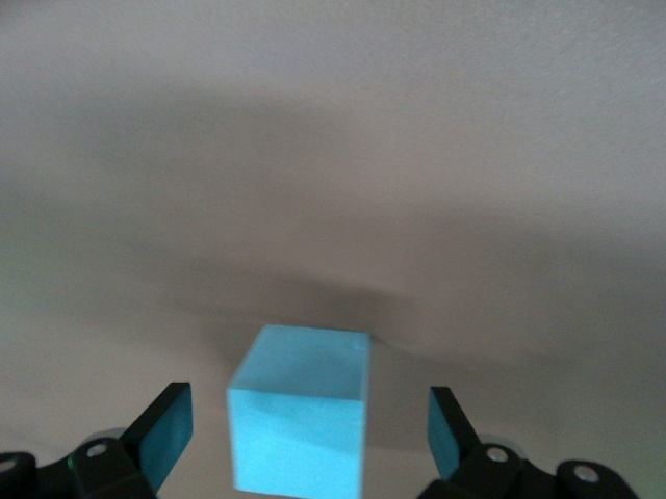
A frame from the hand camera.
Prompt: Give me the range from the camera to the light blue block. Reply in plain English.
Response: It's about 0.169 m away.

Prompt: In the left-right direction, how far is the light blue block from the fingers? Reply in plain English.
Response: From here, 0.006 m to the left.

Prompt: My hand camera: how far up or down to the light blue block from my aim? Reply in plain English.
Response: About 0.003 m up.

